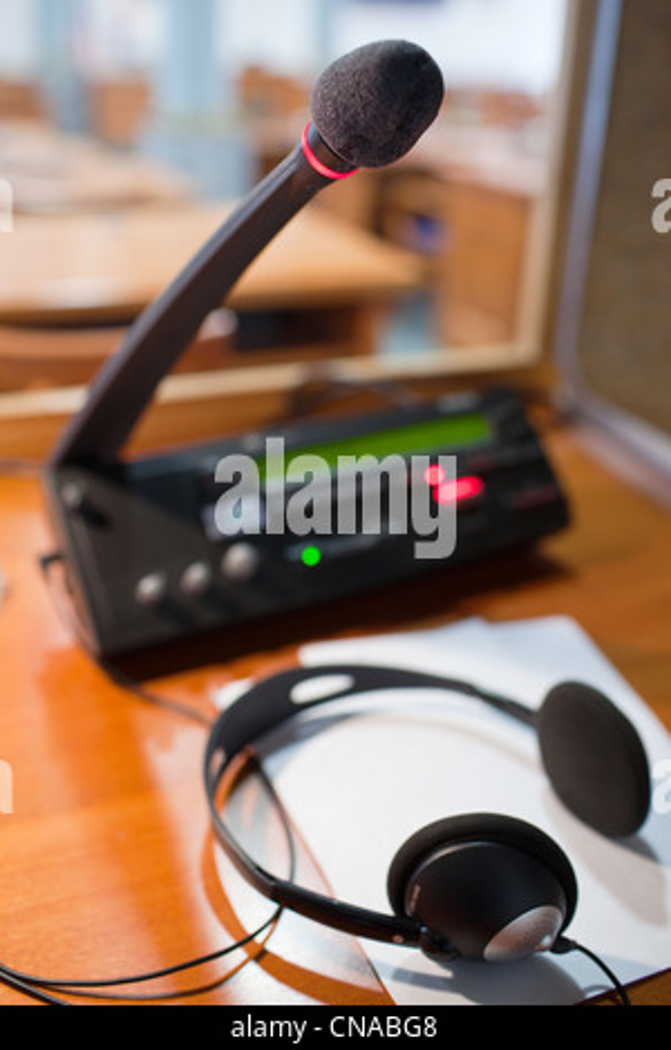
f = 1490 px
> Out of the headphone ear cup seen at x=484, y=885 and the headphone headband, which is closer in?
headphone ear cup
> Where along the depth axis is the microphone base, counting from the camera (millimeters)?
686
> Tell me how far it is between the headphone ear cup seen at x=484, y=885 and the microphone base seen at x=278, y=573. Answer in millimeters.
223
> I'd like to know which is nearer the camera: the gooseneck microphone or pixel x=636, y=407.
gooseneck microphone
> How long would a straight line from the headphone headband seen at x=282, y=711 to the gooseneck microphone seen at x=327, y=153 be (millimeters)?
233
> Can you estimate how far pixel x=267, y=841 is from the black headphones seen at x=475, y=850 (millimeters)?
101
